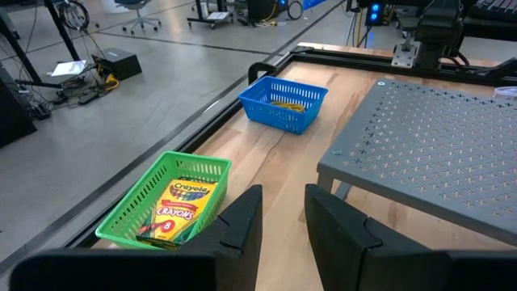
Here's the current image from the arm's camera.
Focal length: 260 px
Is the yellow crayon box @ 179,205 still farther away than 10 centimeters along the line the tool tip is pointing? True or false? True.
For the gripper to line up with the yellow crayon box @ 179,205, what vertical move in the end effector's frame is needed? Down by 13.6 centimeters.
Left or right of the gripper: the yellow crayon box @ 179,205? Left.
